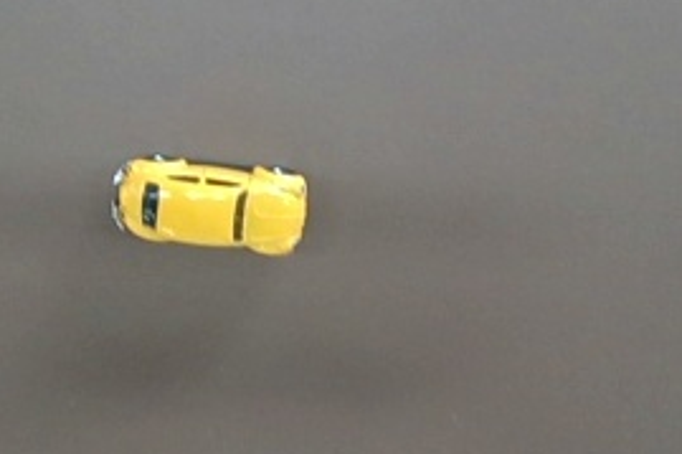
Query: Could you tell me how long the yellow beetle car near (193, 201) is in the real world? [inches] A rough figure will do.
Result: 4 in
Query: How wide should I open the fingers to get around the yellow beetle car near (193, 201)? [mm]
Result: 46 mm
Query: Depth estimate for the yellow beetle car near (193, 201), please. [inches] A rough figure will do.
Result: 21 in
